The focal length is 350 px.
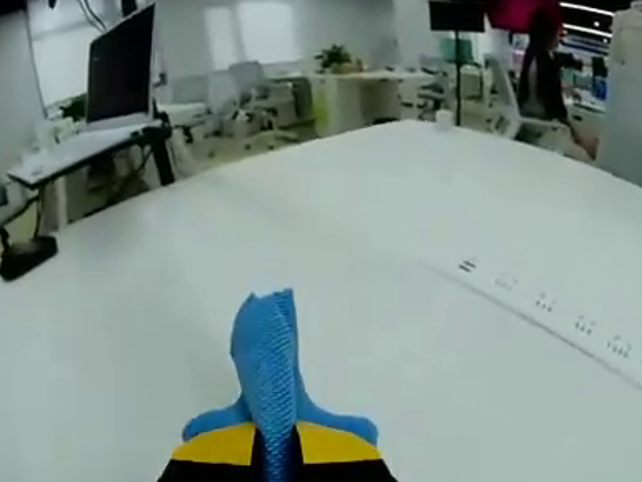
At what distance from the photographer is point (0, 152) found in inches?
110.98

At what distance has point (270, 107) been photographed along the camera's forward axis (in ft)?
13.265

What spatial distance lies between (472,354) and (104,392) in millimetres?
264

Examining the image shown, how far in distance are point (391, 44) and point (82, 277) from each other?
661.7 cm

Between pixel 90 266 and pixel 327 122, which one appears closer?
pixel 90 266

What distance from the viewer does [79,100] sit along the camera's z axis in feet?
6.576

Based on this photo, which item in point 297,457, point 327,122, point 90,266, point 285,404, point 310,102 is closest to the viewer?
point 297,457

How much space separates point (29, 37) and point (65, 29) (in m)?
0.494

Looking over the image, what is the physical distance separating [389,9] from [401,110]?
2985 millimetres

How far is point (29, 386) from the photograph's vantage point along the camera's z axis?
19.3 centimetres

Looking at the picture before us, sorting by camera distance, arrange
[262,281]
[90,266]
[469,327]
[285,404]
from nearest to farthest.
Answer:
[285,404] → [469,327] → [262,281] → [90,266]

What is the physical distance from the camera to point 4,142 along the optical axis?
2819mm

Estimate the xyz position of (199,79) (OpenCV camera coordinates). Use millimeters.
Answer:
(-1469, -2112, 3985)

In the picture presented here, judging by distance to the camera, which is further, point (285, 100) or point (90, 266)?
point (285, 100)

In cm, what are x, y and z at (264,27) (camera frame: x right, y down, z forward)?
(-67.9, -310.1, 437.4)

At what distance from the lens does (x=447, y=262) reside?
324 millimetres

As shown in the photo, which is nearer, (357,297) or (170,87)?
(357,297)

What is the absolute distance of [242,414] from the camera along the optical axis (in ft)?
0.379

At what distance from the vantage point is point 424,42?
4.930m

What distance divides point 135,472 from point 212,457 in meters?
0.130

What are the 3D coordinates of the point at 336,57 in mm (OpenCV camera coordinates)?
(255, -2189, 3817)

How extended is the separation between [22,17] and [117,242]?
4753 mm

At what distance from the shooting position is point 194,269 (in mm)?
337
